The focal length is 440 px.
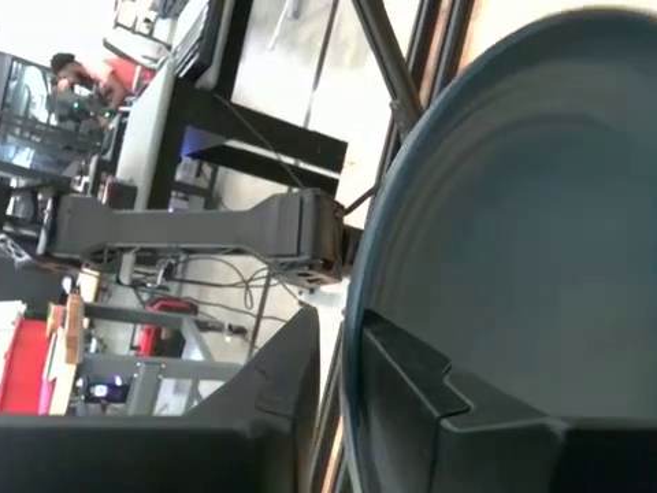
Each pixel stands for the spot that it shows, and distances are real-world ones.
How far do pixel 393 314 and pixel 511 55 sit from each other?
0.248 ft

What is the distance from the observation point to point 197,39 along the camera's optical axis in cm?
85.8

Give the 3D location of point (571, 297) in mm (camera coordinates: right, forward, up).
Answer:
(81, 153, -17)

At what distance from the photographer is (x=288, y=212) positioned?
43.5cm

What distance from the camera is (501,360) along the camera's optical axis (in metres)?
0.146

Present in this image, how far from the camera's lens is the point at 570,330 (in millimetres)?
153

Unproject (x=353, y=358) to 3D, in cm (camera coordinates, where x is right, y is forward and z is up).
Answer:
(0.5, 9.6, -2.4)

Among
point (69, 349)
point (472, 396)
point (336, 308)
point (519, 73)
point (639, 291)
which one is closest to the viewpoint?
point (472, 396)

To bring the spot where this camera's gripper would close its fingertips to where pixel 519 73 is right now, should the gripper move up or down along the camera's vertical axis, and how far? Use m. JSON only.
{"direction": "up", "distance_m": 0.068}

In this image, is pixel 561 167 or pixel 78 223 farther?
pixel 78 223

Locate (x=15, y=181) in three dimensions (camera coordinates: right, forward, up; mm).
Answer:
(-302, 407, 63)

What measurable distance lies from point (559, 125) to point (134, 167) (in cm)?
101.7

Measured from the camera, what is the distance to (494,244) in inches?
5.62

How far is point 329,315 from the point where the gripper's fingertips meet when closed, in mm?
501

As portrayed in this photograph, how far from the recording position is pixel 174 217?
457 millimetres

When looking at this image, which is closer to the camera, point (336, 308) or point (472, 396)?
point (472, 396)

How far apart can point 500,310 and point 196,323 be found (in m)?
2.737

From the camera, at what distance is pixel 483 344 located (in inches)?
5.64

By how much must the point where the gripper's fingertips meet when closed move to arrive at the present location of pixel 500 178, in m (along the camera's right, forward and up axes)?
(0.049, 0.029, 0.041)

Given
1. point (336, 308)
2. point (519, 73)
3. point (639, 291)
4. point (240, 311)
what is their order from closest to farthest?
1. point (519, 73)
2. point (639, 291)
3. point (336, 308)
4. point (240, 311)

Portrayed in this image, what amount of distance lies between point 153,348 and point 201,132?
1934 mm

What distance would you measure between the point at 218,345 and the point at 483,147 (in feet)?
9.084

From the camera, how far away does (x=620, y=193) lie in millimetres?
152

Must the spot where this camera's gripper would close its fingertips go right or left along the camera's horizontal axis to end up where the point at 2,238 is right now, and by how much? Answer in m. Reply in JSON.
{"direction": "left", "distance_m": 0.324}

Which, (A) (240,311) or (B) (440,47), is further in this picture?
(A) (240,311)

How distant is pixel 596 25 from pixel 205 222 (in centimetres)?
38.6

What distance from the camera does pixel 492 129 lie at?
13.1 centimetres
